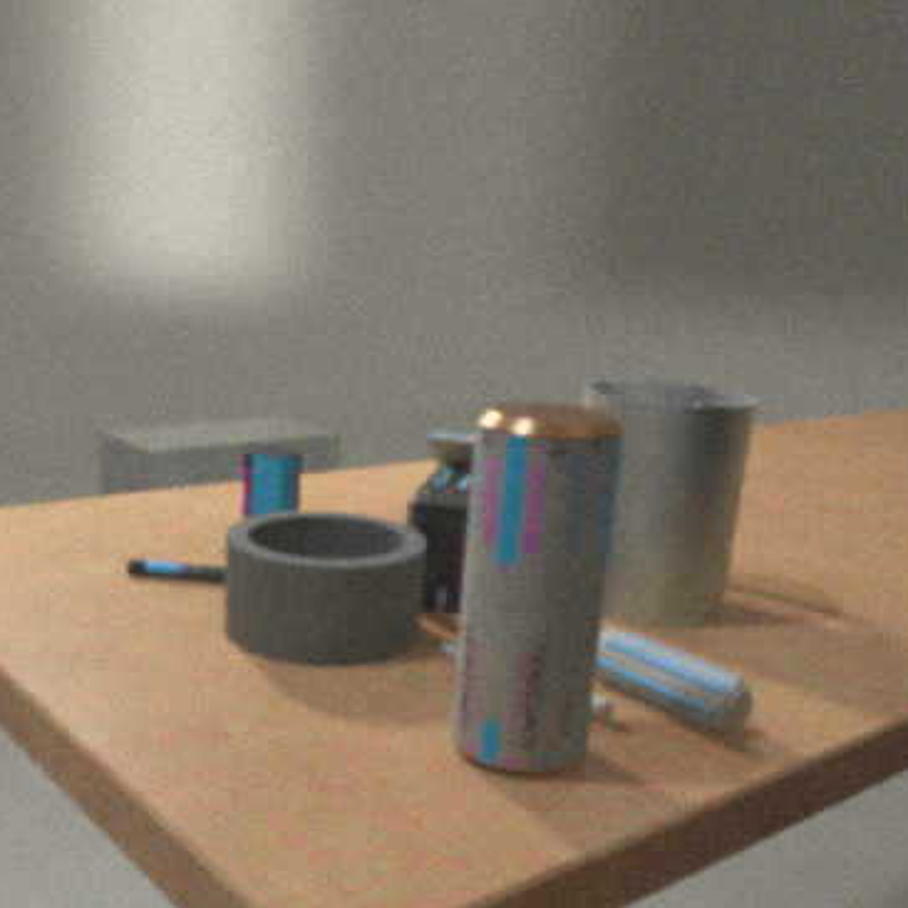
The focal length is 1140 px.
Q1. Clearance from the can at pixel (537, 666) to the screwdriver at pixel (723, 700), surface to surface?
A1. ~4.9cm

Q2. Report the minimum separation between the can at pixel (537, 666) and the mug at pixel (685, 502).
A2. ~14.2cm

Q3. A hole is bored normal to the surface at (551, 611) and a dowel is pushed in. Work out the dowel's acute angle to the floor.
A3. ~0°

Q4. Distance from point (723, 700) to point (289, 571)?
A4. ~19.2cm

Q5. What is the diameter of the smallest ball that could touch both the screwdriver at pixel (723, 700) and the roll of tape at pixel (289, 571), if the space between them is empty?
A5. ~4.6cm

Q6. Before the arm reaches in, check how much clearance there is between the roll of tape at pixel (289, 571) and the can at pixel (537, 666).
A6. ~7.3cm

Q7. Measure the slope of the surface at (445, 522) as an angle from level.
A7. ~90°

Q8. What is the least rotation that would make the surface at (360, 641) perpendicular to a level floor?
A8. ~0°

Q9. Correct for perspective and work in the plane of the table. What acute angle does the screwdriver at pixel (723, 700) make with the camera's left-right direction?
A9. ~49°

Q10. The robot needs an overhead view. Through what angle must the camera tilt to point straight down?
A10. ~79°

